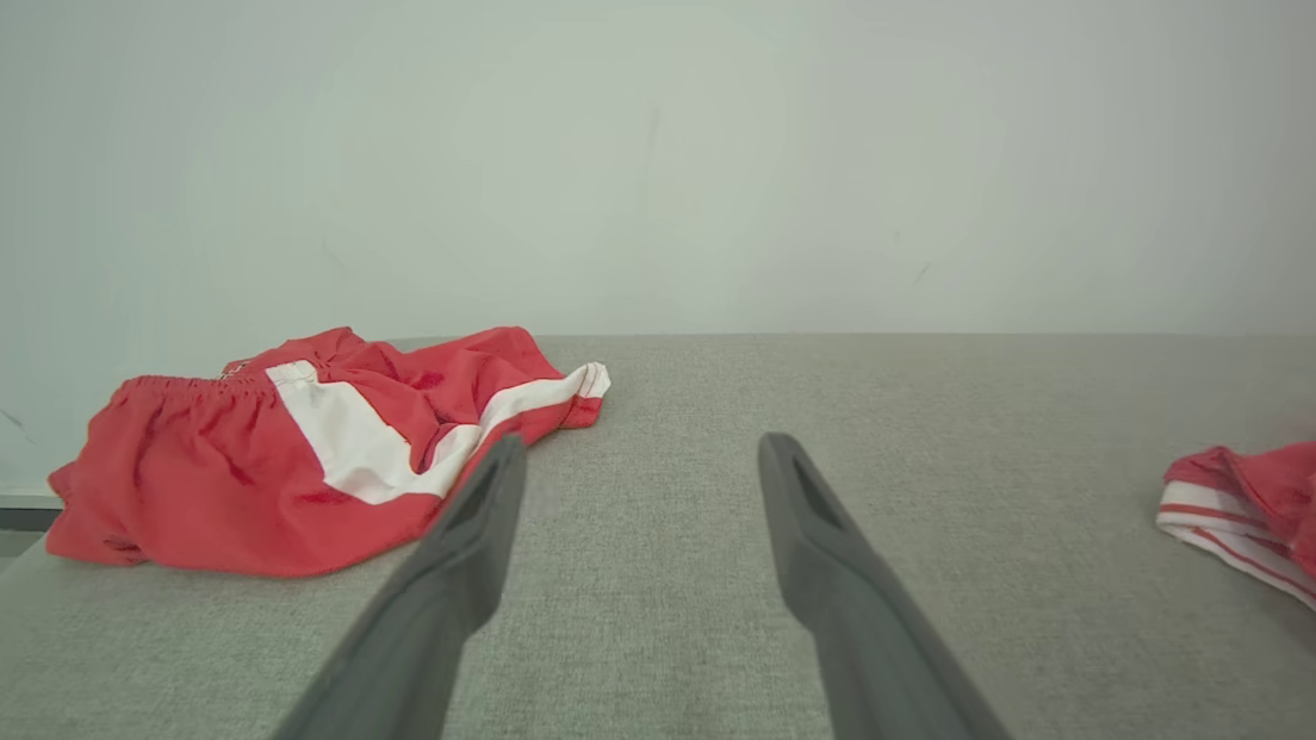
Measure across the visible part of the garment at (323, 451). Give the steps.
Actual size ≈ 26.0 cm
Endpoints: (58, 517), (609, 382)
Size in pixels = √((609 - 58)² + (517 - 382)²) = 567 px
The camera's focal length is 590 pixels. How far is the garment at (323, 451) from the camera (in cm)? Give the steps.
Distance = focal length · actual size / size in pixels = 590 · 26.0 / 567 = 27.1 cm
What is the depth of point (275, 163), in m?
0.525
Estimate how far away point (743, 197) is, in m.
0.535
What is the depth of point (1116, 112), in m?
0.494
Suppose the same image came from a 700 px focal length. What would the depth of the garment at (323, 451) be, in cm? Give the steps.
Distance = focal length · actual size / size in pixels = 700 · 26.0 / 567 = 32.1 cm
